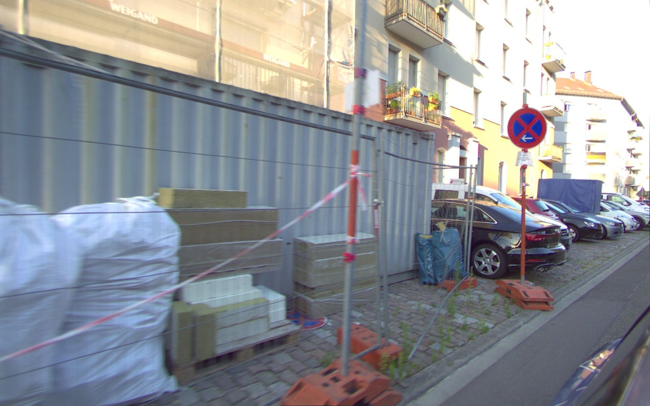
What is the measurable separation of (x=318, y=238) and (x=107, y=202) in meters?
2.44

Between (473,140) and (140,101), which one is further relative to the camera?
(473,140)

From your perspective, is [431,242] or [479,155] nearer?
[431,242]

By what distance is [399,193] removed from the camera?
18.5ft

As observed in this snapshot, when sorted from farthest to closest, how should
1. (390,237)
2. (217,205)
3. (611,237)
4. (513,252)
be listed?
(611,237) → (513,252) → (390,237) → (217,205)

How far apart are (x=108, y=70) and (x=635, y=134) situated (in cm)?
7565

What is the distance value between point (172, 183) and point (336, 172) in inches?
86.2

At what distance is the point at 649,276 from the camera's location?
260 inches

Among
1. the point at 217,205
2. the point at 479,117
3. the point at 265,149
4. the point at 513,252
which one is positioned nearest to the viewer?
the point at 217,205

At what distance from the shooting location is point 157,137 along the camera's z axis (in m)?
3.12

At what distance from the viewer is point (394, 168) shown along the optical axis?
18.2 ft

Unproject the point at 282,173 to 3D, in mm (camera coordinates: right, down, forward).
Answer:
(-472, -298, 4116)

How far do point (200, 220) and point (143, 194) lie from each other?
0.63m

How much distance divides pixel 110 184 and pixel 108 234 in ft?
3.34

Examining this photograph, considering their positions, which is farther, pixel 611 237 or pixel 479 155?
pixel 479 155

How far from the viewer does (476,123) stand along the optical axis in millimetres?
18039

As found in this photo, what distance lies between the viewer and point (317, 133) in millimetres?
4438

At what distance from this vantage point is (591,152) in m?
46.7

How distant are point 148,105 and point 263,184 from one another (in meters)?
1.41

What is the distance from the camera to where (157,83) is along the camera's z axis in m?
1.65

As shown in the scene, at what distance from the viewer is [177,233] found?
2.60 m

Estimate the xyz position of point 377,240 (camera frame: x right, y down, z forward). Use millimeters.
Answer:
(910, 635, 5352)

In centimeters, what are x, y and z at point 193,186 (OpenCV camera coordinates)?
(-128, -12, 340)
